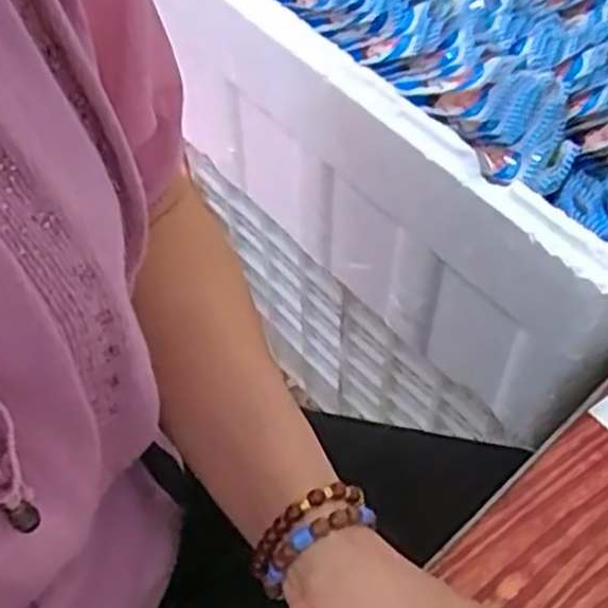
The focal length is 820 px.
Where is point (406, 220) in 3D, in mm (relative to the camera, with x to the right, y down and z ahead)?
(78, -63, 613)

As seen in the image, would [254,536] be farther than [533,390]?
No

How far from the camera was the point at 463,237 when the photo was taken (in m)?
0.560

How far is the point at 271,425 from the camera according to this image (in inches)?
15.30

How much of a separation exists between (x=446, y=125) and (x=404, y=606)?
0.349m

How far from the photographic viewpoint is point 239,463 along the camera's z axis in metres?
0.389

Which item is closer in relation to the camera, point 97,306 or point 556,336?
point 97,306

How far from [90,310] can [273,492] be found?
0.451 feet

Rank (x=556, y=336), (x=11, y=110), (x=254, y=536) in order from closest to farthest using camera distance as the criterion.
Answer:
(x=11, y=110)
(x=254, y=536)
(x=556, y=336)

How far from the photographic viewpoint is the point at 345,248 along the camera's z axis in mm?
713

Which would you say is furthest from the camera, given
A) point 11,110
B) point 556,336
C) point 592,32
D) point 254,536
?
point 592,32

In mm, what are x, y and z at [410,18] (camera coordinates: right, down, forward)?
(78, -205, 587)

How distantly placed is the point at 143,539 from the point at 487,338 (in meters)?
0.291

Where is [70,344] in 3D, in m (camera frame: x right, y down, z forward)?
(-0.077, 0.014, 0.282)

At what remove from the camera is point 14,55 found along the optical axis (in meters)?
0.253

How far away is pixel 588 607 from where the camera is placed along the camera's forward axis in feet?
1.278

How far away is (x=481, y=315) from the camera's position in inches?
23.21

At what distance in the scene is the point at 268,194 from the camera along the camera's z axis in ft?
2.551

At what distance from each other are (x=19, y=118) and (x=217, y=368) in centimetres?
17.8

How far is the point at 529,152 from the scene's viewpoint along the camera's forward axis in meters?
0.547

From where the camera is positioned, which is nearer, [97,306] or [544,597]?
[97,306]

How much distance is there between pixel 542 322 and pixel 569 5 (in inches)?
10.16

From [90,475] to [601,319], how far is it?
1.045 feet
